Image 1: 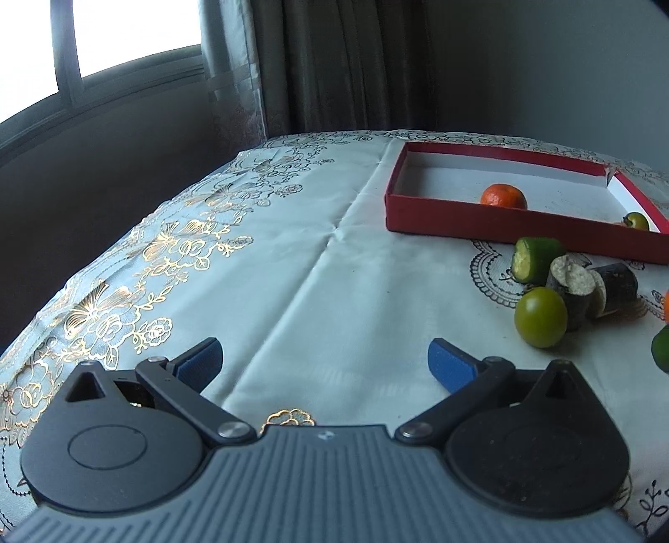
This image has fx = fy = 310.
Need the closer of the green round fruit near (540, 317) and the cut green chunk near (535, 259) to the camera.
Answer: The green round fruit
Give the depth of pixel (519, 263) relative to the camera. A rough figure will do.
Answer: 19 cm
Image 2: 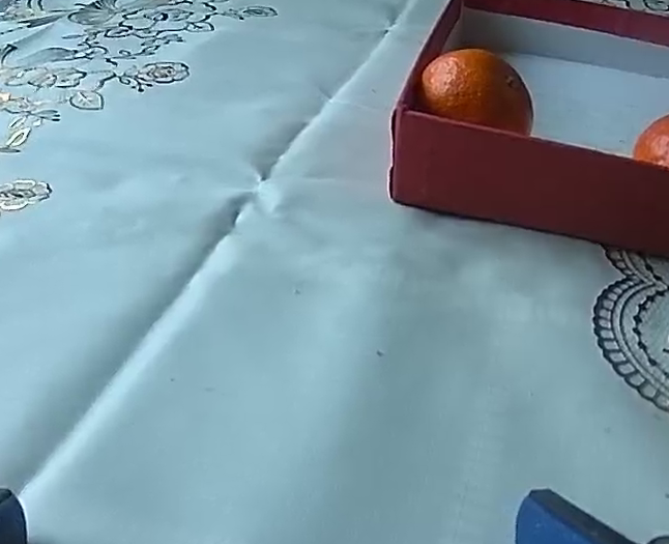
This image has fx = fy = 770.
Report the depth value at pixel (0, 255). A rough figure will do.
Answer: 23 cm
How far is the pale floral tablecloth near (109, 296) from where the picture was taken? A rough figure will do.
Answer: 22 cm
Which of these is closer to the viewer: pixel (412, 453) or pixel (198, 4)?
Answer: Pixel (412, 453)
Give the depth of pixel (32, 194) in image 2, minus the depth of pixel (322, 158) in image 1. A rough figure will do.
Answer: -20 cm
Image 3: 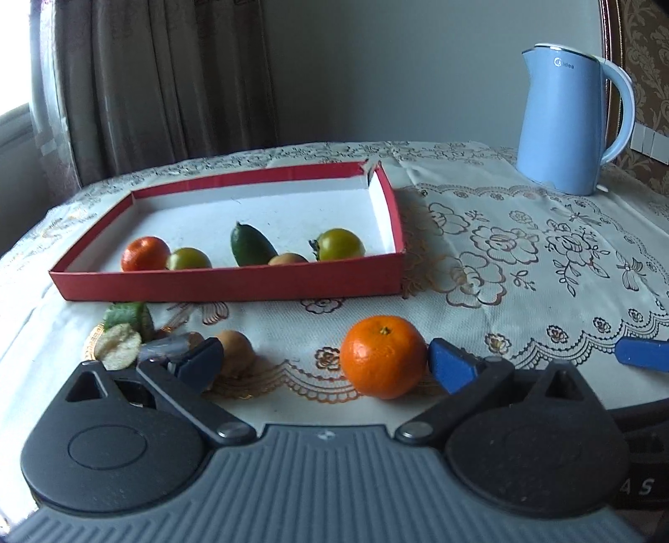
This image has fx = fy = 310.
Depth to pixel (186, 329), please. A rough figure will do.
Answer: 20 cm
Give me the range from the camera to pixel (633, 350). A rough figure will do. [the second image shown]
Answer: 21 cm
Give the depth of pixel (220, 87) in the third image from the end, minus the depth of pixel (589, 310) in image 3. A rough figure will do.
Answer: 48 cm
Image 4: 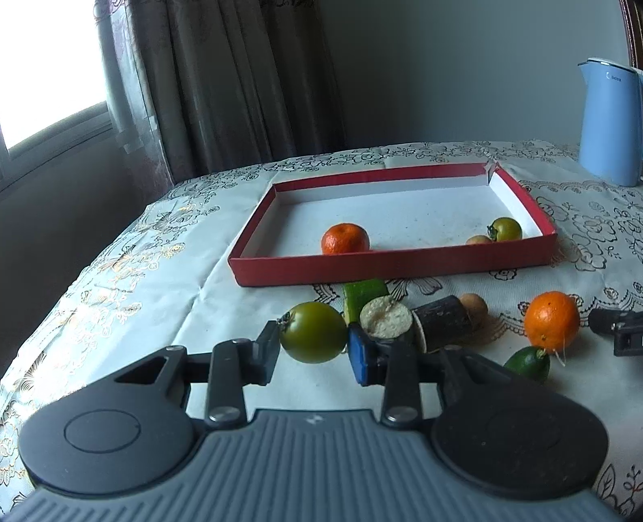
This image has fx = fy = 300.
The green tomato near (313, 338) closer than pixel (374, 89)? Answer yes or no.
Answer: Yes
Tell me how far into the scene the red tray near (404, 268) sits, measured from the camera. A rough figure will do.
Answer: 25 cm
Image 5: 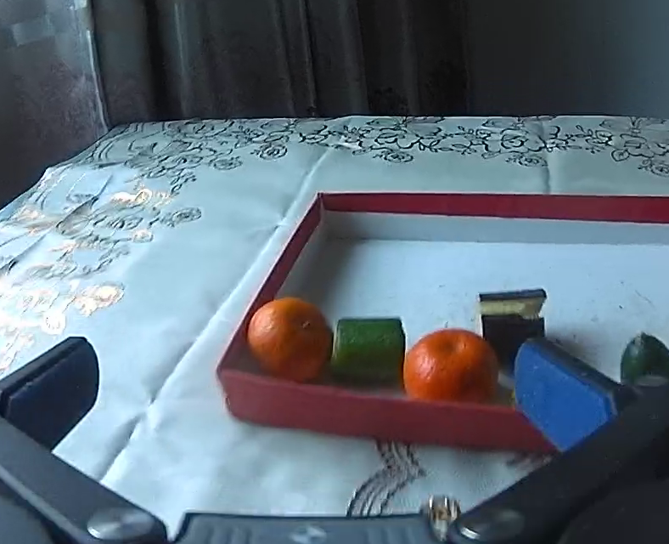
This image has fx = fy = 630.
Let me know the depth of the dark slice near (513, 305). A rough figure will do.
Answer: 31 cm
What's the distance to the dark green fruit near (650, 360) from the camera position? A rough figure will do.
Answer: 26 cm
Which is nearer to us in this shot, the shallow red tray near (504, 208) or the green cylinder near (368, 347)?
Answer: The green cylinder
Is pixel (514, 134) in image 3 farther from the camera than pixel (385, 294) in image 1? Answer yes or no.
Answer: Yes
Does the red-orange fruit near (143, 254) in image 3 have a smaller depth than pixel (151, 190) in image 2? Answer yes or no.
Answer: Yes
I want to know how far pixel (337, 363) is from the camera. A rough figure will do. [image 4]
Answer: 20 cm
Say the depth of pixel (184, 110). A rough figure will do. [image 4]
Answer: 65 cm
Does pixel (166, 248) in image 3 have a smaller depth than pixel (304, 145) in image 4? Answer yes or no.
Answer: Yes
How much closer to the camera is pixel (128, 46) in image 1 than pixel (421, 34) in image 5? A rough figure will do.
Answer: 70 cm
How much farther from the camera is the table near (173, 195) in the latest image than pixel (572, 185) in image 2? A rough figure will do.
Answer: 30 cm
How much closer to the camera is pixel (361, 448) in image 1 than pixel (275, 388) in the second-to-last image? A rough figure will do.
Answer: 14 cm
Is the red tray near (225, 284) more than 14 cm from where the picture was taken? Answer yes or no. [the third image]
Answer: Yes
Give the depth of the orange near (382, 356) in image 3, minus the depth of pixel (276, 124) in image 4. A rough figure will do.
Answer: -79 cm
